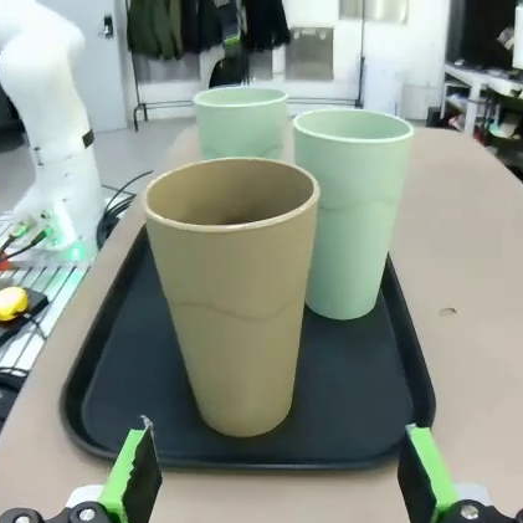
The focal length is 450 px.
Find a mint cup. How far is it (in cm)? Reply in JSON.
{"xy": [355, 149], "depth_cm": 26.9}
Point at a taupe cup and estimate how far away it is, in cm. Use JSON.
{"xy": [198, 204], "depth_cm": 24.7}
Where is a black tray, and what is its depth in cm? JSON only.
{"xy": [363, 385], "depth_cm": 31.8}
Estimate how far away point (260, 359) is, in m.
0.240
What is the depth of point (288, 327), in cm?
23.6
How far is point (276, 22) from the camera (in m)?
3.159
